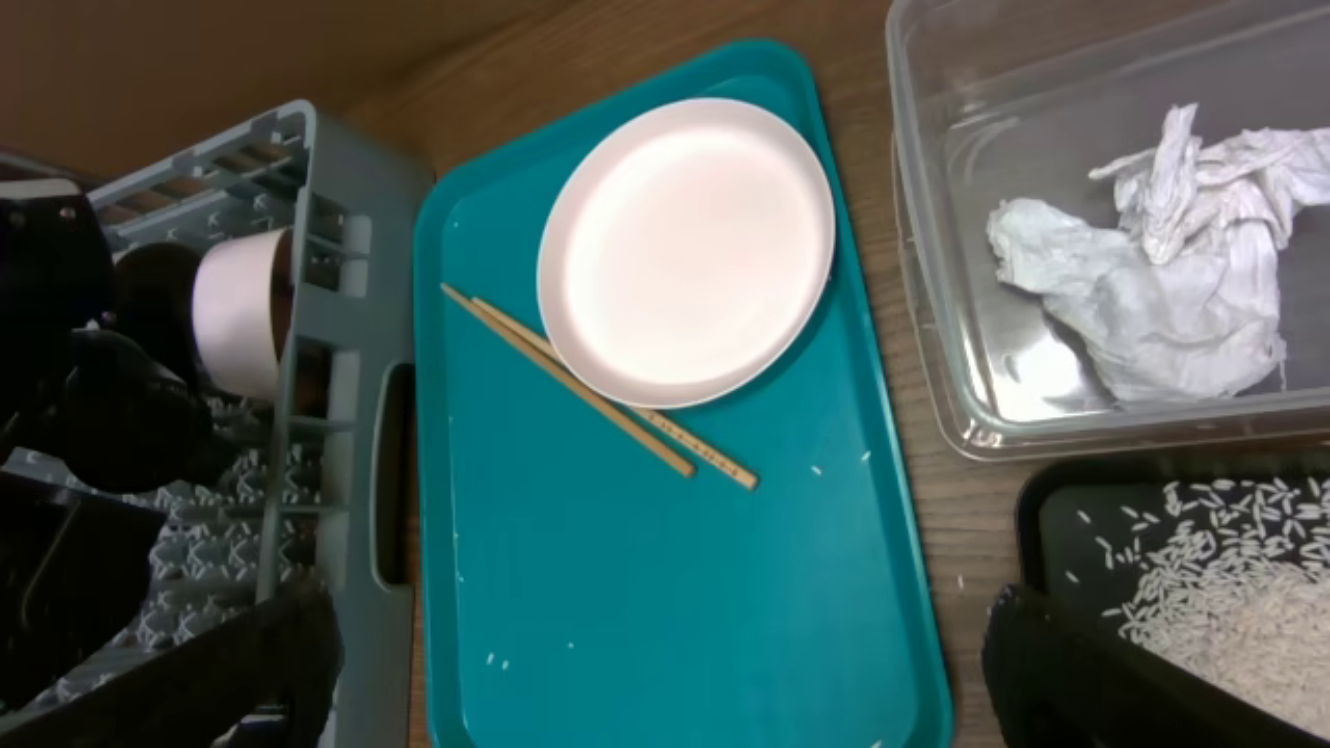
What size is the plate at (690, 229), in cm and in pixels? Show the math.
Real size ~ 18.6 cm
Edge pixels: (593, 385), (780, 118)
Size in the image = sqrt((780 - 593)**2 + (385 - 118)**2) = 326 px
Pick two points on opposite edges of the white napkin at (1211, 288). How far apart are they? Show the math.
Real size ~ 10.5 cm
Edge pixels: (1135, 153), (1262, 378)
Size in the image = sqrt((1262 - 1135)**2 + (378 - 153)**2) = 258 px
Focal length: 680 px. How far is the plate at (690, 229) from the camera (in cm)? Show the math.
Depth = focal length * real size / size in the image = 680 * 18.6 / 326 = 38.8 cm
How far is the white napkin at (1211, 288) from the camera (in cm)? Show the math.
Depth = focal length * real size / size in the image = 680 * 10.5 / 258 = 27.7 cm
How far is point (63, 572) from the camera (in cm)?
26.6
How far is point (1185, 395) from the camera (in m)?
0.265
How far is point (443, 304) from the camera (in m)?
0.491
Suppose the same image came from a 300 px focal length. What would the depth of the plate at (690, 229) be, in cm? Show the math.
Depth = focal length * real size / size in the image = 300 * 18.6 / 326 = 17.1 cm
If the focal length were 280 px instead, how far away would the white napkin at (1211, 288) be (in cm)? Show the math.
Depth = focal length * real size / size in the image = 280 * 10.5 / 258 = 11.4 cm
